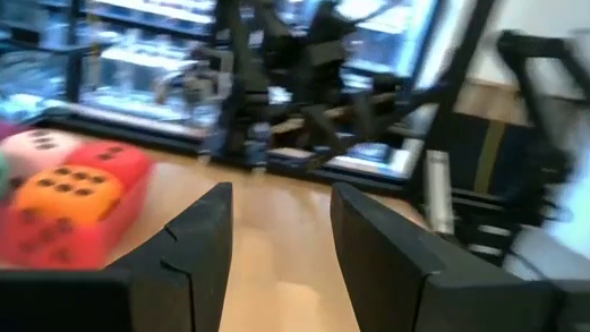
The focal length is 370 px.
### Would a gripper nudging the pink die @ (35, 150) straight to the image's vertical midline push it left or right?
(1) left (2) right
2

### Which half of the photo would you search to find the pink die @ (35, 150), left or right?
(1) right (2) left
2

